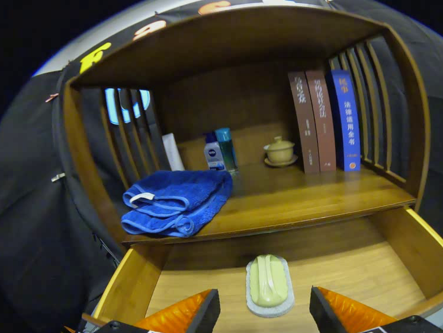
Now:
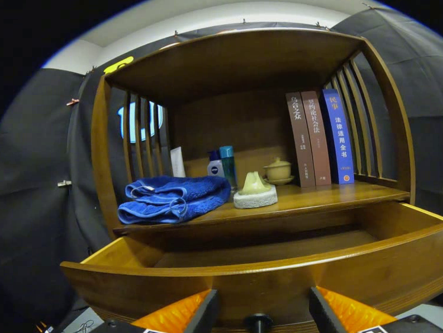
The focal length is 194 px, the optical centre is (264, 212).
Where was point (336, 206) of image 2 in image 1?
[341, 216]
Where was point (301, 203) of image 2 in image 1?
[305, 208]
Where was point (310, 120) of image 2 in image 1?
[315, 104]
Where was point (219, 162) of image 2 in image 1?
[216, 145]
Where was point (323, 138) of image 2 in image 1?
[330, 123]
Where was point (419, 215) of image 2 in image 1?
[421, 227]
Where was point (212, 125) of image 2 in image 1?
[204, 104]
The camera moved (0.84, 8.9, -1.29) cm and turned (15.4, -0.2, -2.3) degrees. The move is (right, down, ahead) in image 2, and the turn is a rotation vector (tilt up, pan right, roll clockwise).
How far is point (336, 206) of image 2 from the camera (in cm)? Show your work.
Same point in image 1: (341, 216)
Lens distortion: too large to triangulate
Depth ≈ 26.2 cm
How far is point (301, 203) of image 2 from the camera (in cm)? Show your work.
Same point in image 1: (305, 208)
Lens distortion: small
Without the rotation = (305, 208) rotated by (-15.4, 0.2, 2.3) degrees = (306, 263)
Parallax in y = 263 - 203 = 60 px
Pixels from centre = 263 - 212 = 51 px
Depth = (focal length × move down - pixels from centre × move ahead) / parallax = (194 × 8.9 - 51 × (-1.29)) / 60 = (1726.6 - (-65.79)) / 60 = 1792.39 / 60 = 29.9 cm
